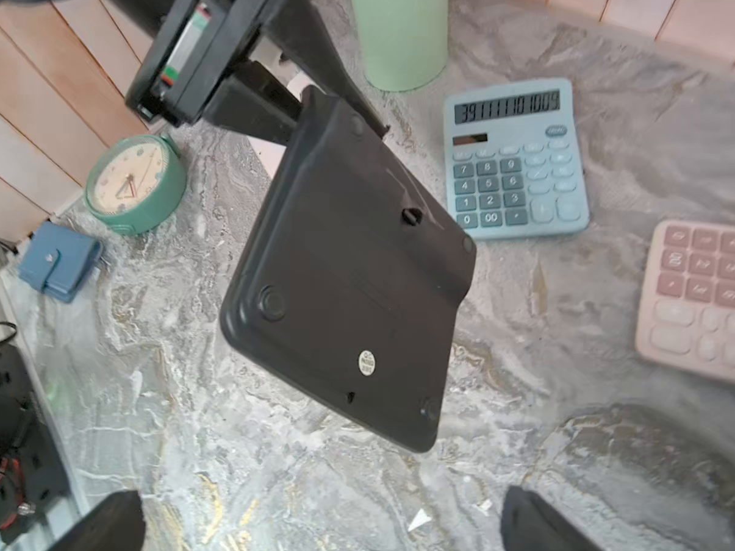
**Question:** Facing the lens head-on, would the blue calculator at [518, 167] be off to your right or left?
**Answer:** Left.

**Question:** Which half of the picture would contain the blue calculator at [518, 167], left or right, after a flip that keeps the left and right edges where they are?
**Answer:** Right.

